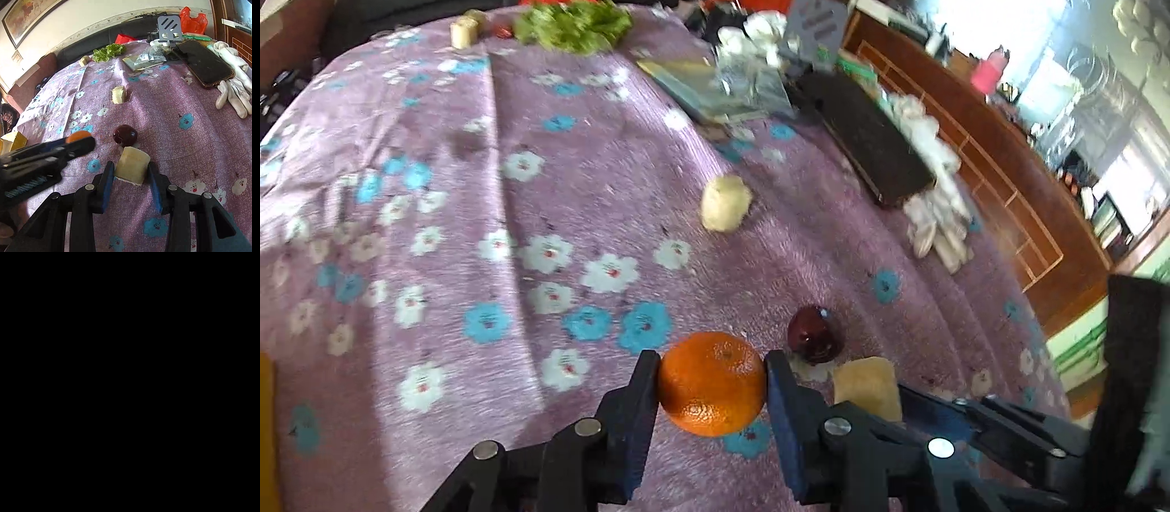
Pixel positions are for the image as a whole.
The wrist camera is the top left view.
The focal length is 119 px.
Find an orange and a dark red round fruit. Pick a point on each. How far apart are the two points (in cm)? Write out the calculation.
Orange: at (78, 134), depth ~ 12.6 cm
Dark red round fruit: at (125, 135), depth ~ 13.4 cm
Offset in the image plane ~ 5.4 cm
Depth offset = 13.4 - 12.6 = 0.8 cm
Straight-line distance = sqrt(offset in the image plane**2 + depth offset**2) = sqrt(5.4**2 + 0.8**2) = 5.5 cm
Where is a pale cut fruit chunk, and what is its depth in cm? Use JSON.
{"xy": [132, 167], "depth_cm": 10.0}
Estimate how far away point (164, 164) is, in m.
0.120
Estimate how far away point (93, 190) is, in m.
0.070
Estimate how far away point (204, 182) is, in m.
0.092
